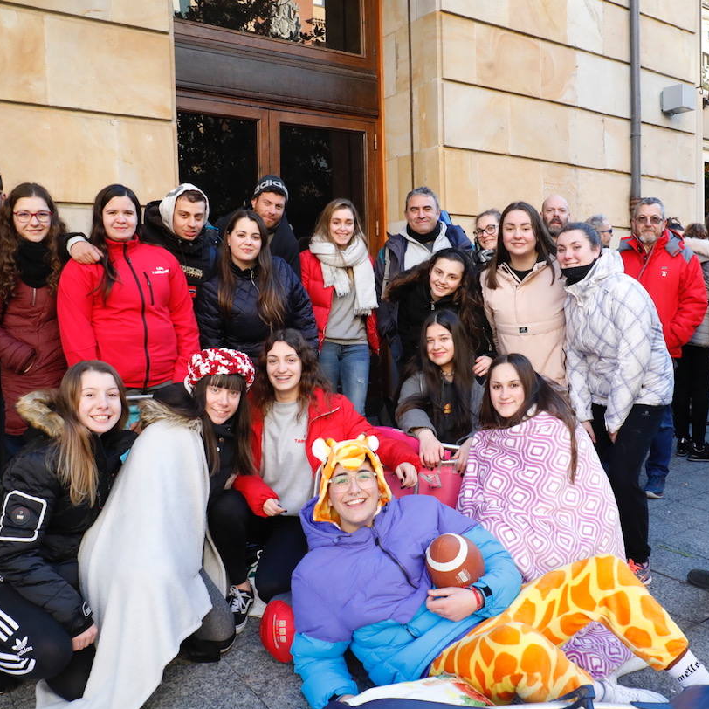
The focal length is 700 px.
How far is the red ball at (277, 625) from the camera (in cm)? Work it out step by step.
Endpoints: (282, 595), (282, 663)
Actual size ≈ 31.6 cm
Size in pixels = 663 - 595 = 68 px
Distance = focal length · actual size / size in pixels = 700 · 31.6 / 68 = 325.3 cm
